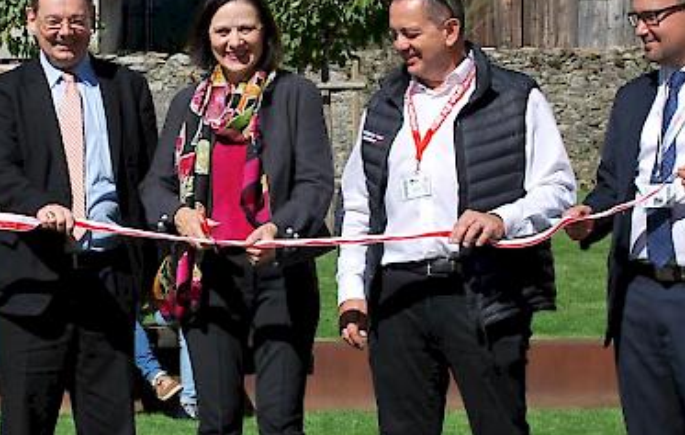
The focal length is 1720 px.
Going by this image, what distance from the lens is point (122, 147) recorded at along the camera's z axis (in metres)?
5.81

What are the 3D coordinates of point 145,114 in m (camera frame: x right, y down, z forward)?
(-0.68, -0.36, 5.94)

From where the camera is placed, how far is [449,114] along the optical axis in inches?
214

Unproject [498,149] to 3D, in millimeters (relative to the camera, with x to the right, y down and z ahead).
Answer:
(484, -211, 5383)

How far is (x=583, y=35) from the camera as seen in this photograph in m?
31.8

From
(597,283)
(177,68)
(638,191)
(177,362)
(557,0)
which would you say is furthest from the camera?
(557,0)

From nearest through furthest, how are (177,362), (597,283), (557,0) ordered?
(177,362)
(597,283)
(557,0)

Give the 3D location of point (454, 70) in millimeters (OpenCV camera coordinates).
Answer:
(356, -467, 5501)

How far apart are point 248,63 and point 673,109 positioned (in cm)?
140

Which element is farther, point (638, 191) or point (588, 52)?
point (588, 52)

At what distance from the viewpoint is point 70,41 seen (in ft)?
18.6

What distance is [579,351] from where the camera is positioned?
402 inches

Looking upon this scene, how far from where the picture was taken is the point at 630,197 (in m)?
5.42

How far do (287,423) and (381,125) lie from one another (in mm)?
1020

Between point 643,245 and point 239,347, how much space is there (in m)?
1.36

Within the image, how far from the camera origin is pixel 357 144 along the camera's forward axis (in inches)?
223

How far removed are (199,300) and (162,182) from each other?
16.7 inches

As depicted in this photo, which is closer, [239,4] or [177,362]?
[239,4]

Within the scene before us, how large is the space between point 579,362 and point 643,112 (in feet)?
16.2

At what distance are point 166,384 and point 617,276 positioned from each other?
15.5 feet

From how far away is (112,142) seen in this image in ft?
19.0

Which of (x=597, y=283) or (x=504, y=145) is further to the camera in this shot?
(x=597, y=283)

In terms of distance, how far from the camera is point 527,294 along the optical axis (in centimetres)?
541
